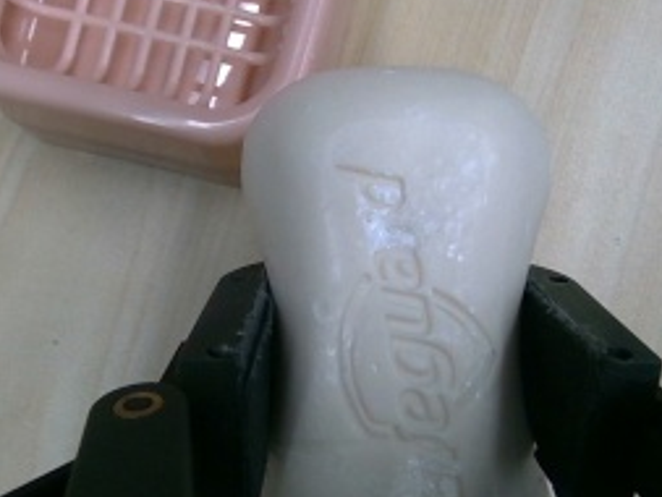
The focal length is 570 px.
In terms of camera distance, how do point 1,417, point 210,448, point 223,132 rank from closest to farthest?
1. point 210,448
2. point 223,132
3. point 1,417

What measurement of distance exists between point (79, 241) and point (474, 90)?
0.111 metres

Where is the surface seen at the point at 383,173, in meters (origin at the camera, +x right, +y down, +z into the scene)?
(0.007, -0.010, 0.073)

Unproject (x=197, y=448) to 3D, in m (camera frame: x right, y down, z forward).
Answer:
(-0.016, 0.025, 0.069)

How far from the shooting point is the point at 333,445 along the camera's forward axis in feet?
0.230

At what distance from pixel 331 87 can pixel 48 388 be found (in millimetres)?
112

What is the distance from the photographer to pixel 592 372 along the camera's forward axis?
0.219 feet

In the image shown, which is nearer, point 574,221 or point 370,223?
point 370,223

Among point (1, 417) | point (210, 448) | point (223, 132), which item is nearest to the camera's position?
point (210, 448)

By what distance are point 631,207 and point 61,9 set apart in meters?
0.152

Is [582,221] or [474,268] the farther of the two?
[582,221]

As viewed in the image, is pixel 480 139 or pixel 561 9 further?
pixel 561 9

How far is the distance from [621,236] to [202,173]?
11.0cm

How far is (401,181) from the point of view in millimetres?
73

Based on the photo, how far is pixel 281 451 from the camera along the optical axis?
0.075 m

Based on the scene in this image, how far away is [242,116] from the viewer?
0.388ft

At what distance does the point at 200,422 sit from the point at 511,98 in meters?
0.061

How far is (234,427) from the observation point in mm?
68

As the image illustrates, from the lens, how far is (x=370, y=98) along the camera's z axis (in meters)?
0.078

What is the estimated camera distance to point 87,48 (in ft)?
0.453

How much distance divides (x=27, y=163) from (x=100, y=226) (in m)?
0.026

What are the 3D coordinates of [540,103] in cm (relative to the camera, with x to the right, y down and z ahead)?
(5.6, -3.9, 15.2)

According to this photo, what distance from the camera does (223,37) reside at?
136 millimetres
